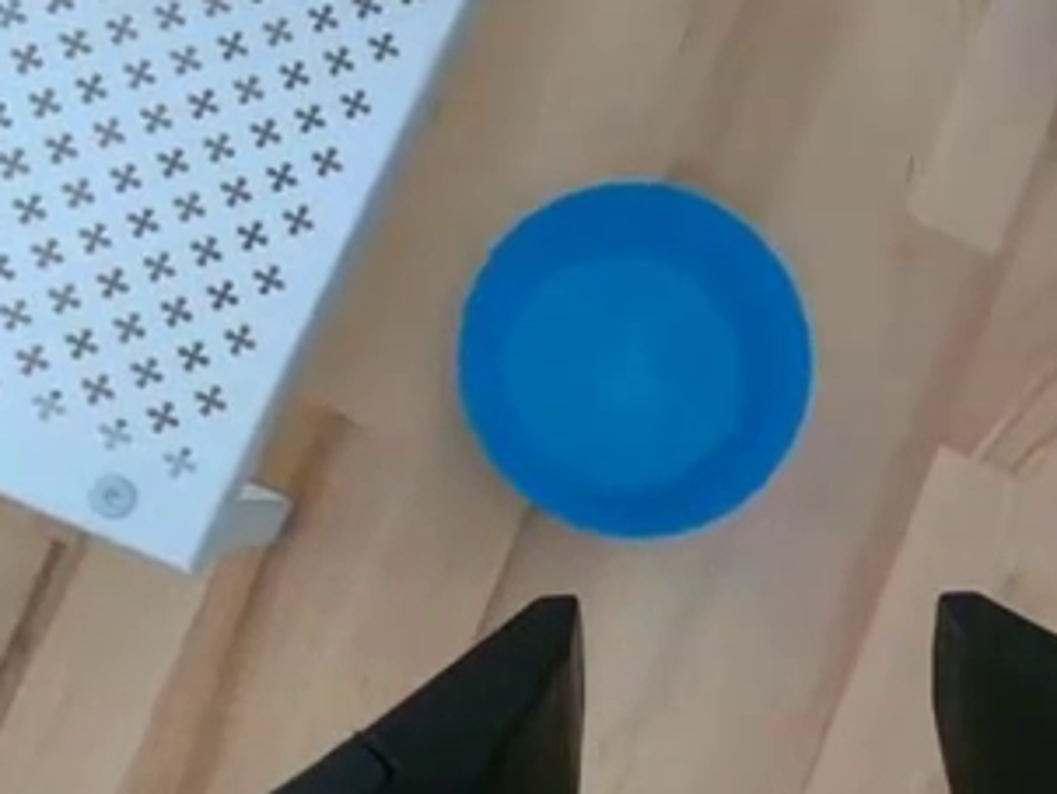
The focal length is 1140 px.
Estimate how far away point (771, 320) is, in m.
0.404
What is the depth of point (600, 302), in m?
0.420
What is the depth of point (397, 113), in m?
0.279
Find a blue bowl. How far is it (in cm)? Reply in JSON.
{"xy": [635, 327], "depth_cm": 42.3}
